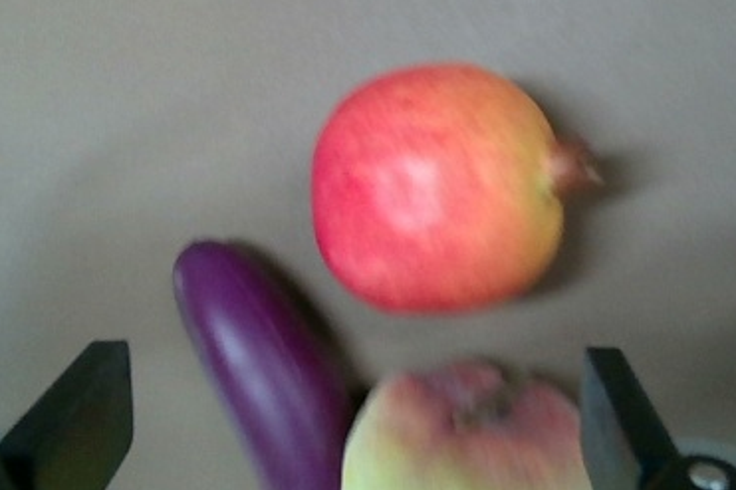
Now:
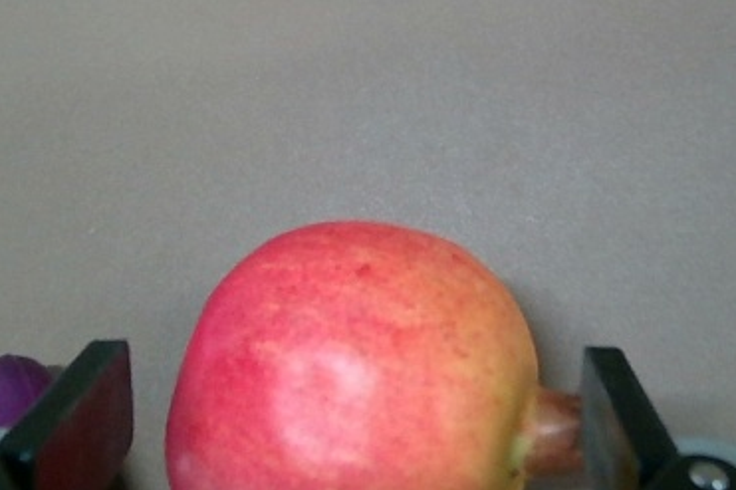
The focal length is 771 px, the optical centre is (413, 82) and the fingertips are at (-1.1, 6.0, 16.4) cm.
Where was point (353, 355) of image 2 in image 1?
[415, 159]
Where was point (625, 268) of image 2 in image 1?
[602, 40]
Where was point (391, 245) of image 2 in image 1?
[420, 80]
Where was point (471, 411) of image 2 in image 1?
[501, 169]
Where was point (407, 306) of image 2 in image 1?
[441, 117]
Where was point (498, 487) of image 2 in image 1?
[536, 208]
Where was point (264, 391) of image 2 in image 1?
[367, 197]
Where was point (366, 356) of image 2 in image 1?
[423, 157]
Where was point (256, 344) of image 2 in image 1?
[352, 170]
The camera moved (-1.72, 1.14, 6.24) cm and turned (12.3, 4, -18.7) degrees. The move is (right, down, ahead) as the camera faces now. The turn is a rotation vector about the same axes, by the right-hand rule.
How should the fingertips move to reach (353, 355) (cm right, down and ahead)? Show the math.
Same point in image 1: (415, 159)
Lens distortion: small
Corrected for the turn = (415, 159) rotated by (-12.3, -4, 18.7) degrees = (307, 317)
Shift in x = 307 - 353 = -46 px
Pixels from centre = 307 - 413 = -106 px
Depth = (focal length * move right - pixels from centre * move ahead) / shift = (771 * (-1.72) - (-106) * 6.24) / (-46) = (-1326.12 - (-661.44)) / (-46) = -664.68 / (-46) = 14.4 cm
Right of the camera = (x - centre x) * depth / focal length = (353 - 413) * 14.4 / 771 = -1.1 cm
Down from the camera = (y - centre y) * depth / focal length = (355 - 82) * 14.4 / 771 = 5.1 cm
Offset = (right, down, depth) - fingertips = (-1.1, 5.1, 14.4) - (-1.1, 6.0, 16.4) = (0.0, -0.9, -2.0) cm
Between the fingers? maybe
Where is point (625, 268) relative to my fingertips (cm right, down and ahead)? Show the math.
Same point in image 1: (602, 40)
Lens distortion: small
Corrected for the turn = (602, 40) rotated by (-12.3, -4, 18.7) degrees = (526, 258)
Shift in x = 526 - 625 = -99 px
Pixels from centre = 526 - 413 = 113 px
Depth = (focal length * move right - pixels from centre * move ahead) / shift = (771 * (-1.72) - 113 * 6.24) / (-99) = (-1326.12 - 705.12) / (-99) = -2031.24 / (-99) = 20.5 cm
Right of the camera = (x - centre x) * depth / focal length = (625 - 413) * 20.5 / 771 = 5.6 cm
Down from the camera = (y - centre y) * depth / focal length = (268 - 82) * 20.5 / 771 = 4.9 cm
Offset = (right, down, depth) - fingertips = (5.6, 4.9, 20.5) - (-1.1, 6.0, 16.4) = (6.7, -1.1, 4.1) cm
Between the fingers? no
